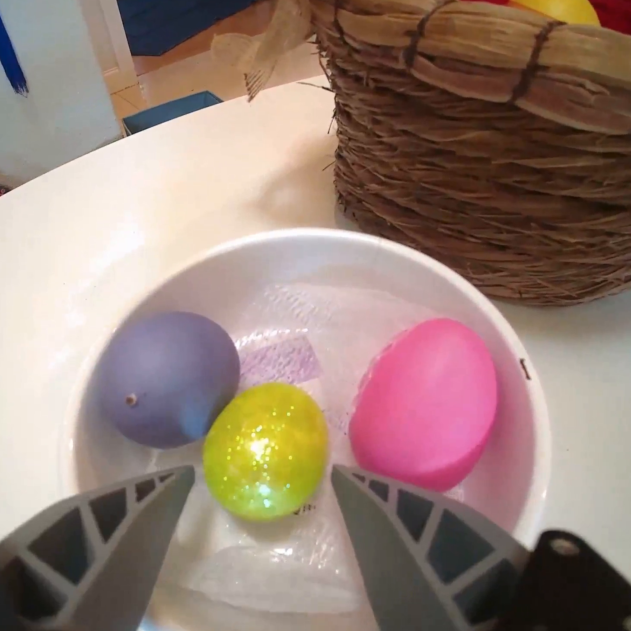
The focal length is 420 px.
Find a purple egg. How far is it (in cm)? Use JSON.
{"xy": [168, 374], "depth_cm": 11.8}
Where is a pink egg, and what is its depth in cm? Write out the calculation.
Location: (425, 407)
Edge pixels: (362, 380), (493, 421)
Size in pixels = sqrt((493 - 362)**2 + (421 - 380)**2) = 137 px
True size ~ 3.7 cm
Depth = focal length * true size / size in pixels = 420 * 3.7 / 137 = 11.3 cm
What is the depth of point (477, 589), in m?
0.066
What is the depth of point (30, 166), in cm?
118.2
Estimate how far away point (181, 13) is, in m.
3.093
